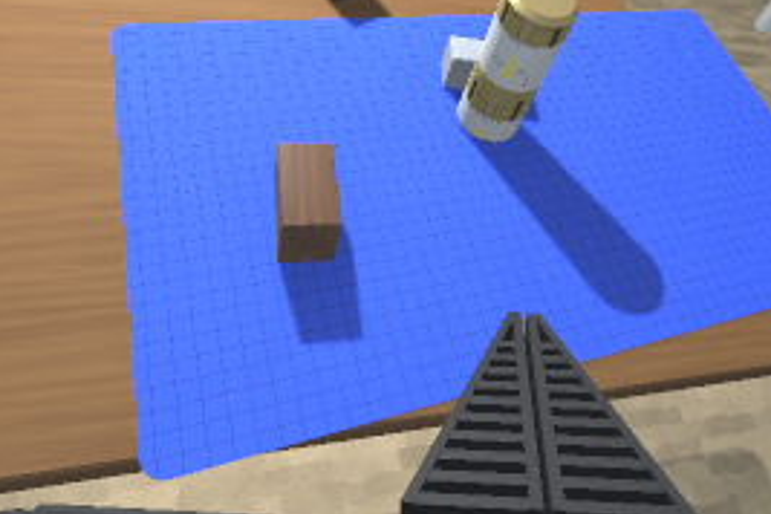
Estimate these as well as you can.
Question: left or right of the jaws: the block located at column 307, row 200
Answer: left

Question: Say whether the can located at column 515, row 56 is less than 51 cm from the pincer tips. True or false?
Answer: true

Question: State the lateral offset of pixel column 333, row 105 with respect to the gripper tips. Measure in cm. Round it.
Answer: left by 12 cm

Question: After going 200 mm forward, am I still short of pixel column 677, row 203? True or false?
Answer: true

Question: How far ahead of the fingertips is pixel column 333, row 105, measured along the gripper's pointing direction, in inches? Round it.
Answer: 15 in

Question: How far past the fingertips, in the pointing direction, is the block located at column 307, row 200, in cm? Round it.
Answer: 24 cm

